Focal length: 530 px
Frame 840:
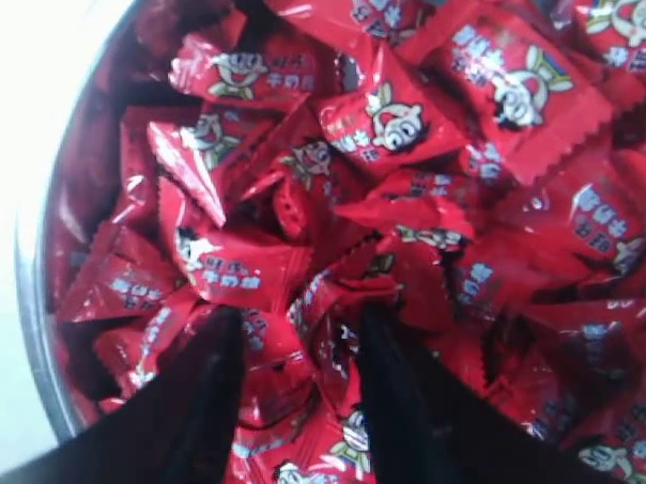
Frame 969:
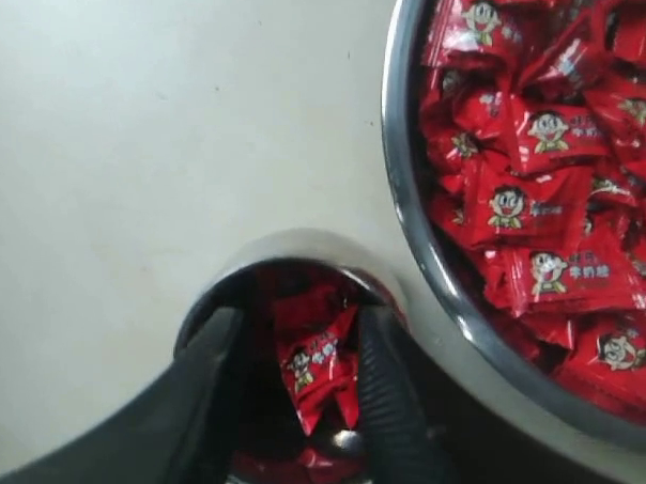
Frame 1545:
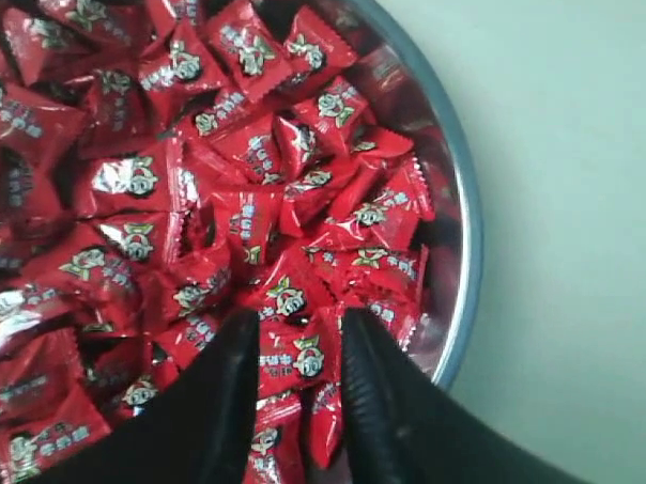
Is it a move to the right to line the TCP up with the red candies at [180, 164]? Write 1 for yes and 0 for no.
0
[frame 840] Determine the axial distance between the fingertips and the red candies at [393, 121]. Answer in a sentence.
That'd be 0.4 inches.
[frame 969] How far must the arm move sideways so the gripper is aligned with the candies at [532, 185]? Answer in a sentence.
My estimate is 3.1 inches to the right.
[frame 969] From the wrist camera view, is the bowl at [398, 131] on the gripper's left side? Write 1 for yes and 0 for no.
0
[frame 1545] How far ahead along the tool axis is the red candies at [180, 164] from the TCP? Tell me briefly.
Roughly 3.8 inches ahead of the tips.
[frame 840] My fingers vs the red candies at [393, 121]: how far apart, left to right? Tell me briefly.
Just about 0.8 inches to the right.
